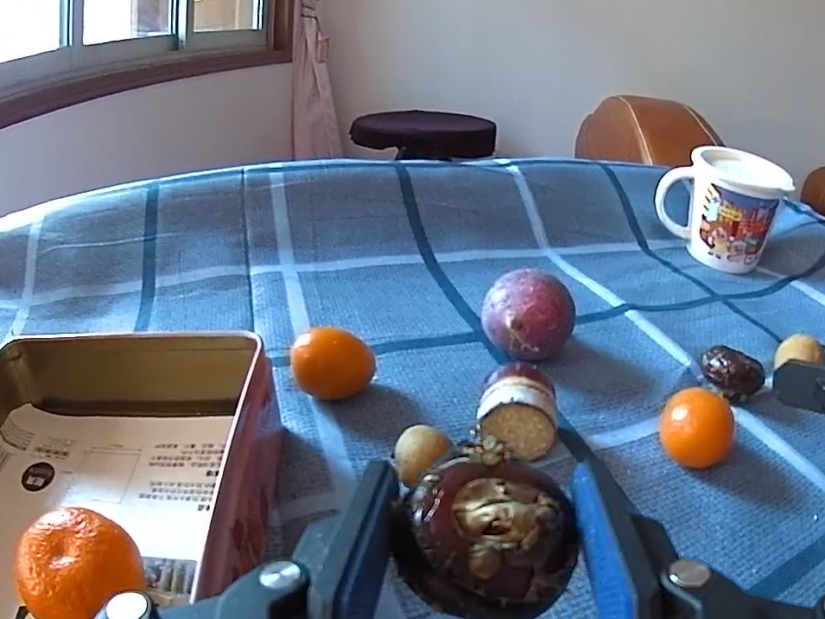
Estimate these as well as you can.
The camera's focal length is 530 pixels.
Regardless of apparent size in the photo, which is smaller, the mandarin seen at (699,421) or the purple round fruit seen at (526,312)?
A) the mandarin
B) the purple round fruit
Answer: A
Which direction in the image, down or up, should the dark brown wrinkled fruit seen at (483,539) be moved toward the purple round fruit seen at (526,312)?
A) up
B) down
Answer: A
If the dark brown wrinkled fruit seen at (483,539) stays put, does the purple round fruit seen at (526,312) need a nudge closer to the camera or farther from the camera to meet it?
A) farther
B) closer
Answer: B
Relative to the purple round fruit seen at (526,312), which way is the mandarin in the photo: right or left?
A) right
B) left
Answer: A
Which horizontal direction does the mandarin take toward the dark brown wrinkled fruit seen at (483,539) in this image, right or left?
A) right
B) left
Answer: B
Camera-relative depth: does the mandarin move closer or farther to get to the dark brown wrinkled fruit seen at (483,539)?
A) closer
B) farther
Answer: A
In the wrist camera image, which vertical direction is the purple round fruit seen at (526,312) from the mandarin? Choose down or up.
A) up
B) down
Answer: A
